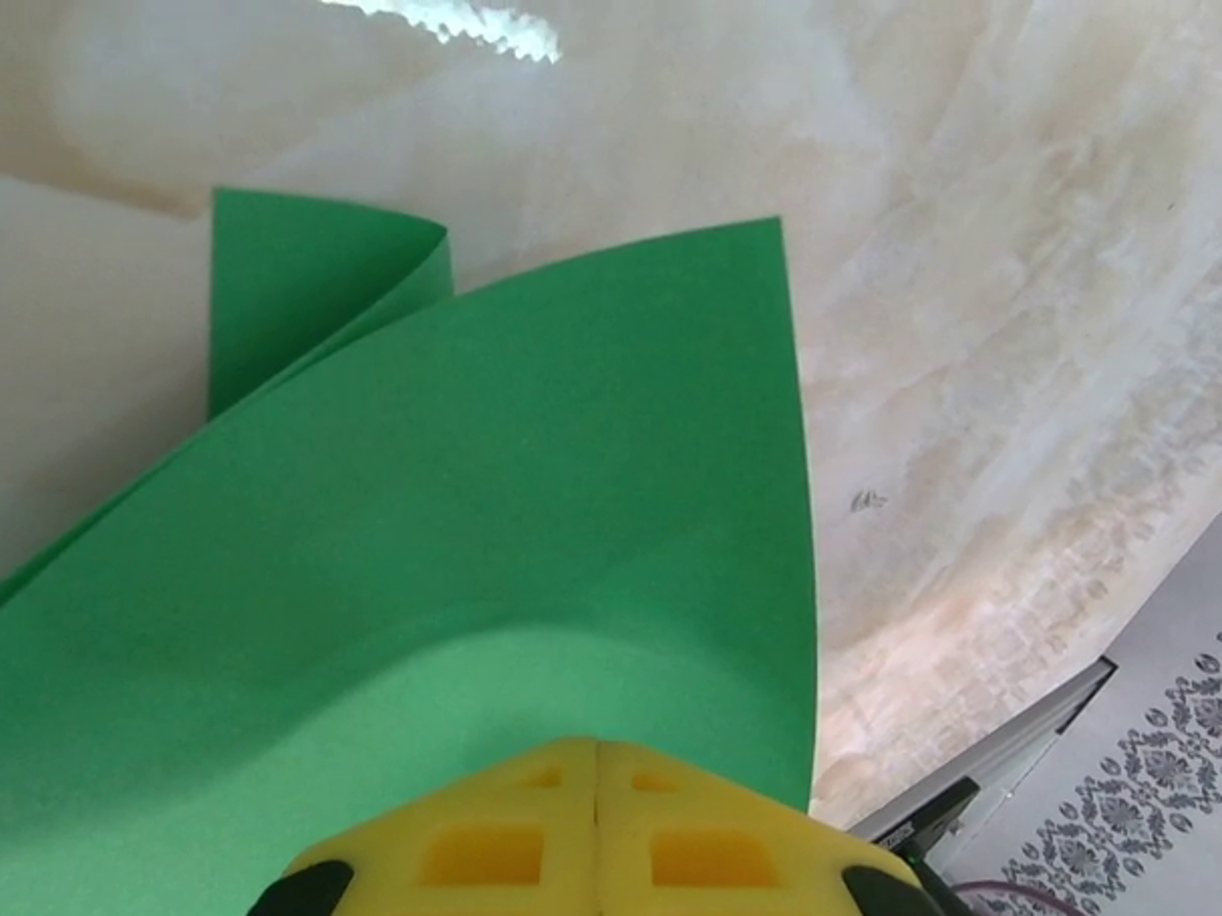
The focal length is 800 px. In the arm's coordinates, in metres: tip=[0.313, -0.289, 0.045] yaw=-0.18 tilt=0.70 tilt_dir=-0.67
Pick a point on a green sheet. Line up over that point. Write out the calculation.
Green sheet: pixel (472, 528)
Going straight down, the gripper lands at: (497, 651)
Offset right in the picture ≈ 0.000 m
Offset up in the picture ≈ 0.022 m
Picture right, in the arm's axes = (cos(yaw), sin(yaw)) = (cos(-0.18), sin(-0.18)) = (0.984, -0.179)
Picture up, in the arm's axes = (-sin(yaw), cos(yaw)) = (0.179, 0.984)
Move = offset right × picture right + offset up × picture up = 0.000 × (0.984, -0.179) + 0.022 × (0.179, 0.984) = (0.004, 0.022) m
New position = tip + move = (0.313, -0.289) + (0.004, 0.022) = (0.317, -0.267) m
Length of the move = √(0.004² + 0.022²) = 0.022 m
Lined up already (within 0.02 m)? 0.022 ≥ 0.02, so no
